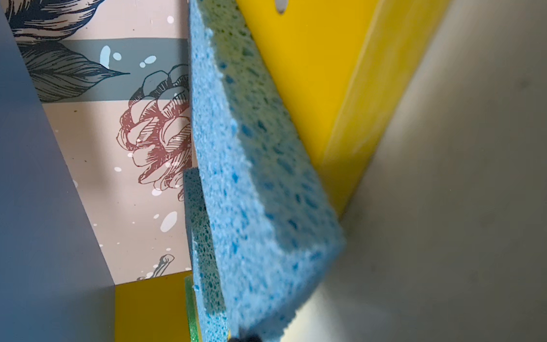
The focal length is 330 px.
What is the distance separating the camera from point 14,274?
17.6cm

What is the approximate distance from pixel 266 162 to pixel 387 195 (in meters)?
0.026

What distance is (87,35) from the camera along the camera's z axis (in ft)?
1.235

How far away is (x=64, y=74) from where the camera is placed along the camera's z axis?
0.400m

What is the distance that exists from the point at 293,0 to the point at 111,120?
463 millimetres

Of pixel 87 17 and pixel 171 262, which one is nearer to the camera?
pixel 87 17

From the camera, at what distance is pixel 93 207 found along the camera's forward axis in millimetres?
573

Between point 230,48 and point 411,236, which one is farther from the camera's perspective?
point 230,48

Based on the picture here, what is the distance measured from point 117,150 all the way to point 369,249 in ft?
1.660

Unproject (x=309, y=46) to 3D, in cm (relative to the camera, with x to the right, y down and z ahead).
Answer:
(0.7, -2.4, 6.7)

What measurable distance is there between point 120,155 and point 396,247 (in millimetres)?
520

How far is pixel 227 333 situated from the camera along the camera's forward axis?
0.225 m

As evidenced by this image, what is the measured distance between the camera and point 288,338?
5.61 inches

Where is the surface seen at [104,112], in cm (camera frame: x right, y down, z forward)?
(-24.5, -7.8, 45.1)

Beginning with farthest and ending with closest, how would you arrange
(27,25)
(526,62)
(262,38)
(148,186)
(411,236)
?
(148,186), (27,25), (262,38), (411,236), (526,62)

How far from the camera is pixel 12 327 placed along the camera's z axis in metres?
0.165

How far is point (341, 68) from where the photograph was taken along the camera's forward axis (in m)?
0.057

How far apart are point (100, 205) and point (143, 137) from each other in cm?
17.4

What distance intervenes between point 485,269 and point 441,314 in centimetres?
1.3

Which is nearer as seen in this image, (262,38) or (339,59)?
(339,59)

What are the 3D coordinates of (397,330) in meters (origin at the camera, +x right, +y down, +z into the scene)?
(0.026, 0.031, 0.072)

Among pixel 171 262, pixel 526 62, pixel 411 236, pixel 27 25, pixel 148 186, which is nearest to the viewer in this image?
pixel 526 62

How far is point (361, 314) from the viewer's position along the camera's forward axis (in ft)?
0.278
